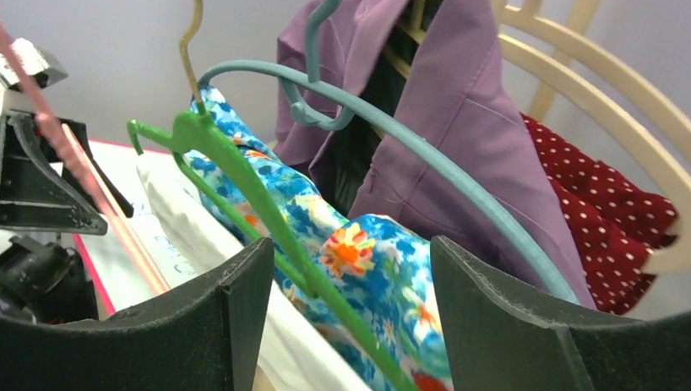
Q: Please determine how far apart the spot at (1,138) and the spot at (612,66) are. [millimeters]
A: 509
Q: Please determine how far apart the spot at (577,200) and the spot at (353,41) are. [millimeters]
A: 213
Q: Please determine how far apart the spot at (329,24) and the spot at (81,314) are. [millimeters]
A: 614
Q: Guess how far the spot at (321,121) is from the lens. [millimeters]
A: 214
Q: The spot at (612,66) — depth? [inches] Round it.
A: 12
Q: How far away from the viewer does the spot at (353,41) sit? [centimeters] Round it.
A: 27
